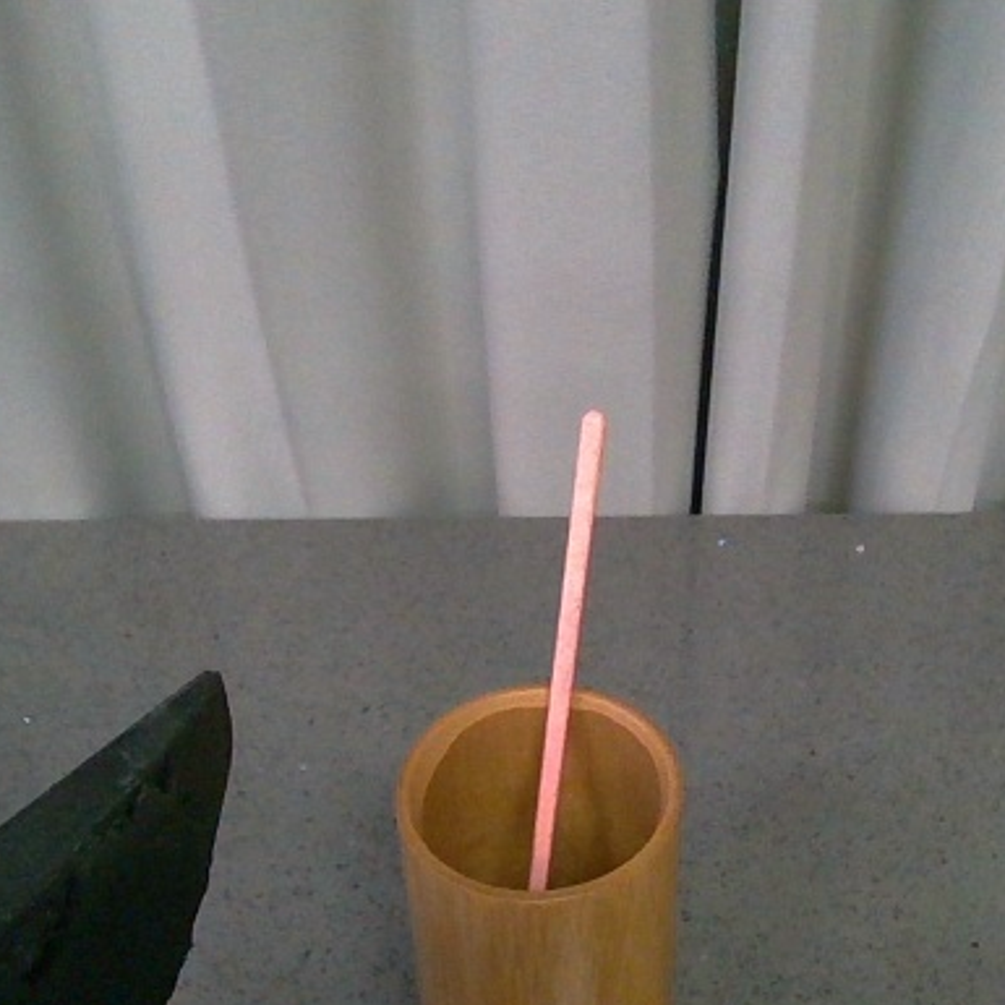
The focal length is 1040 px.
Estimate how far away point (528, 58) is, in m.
0.522
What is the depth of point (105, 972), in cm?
7.7
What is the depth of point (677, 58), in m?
0.524
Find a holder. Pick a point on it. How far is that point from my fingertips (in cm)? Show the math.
Where the fingertips would meet: pixel (633, 703), depth: about 10.0 cm
Holder: pixel (539, 901), depth: about 26.4 cm
Ahead = object depth - fingertip depth = 26.4 - 10.0 = 16.4 cm
Right of the fingertips: about -1.1 cm
Down from the fingertips: about 8.8 cm
Total distance = sqrt(ahead^2 + right^2 + down^2) = sqrt(16.4^2 + (-1.1)^2 + 8.8^2) = 18.6 cm
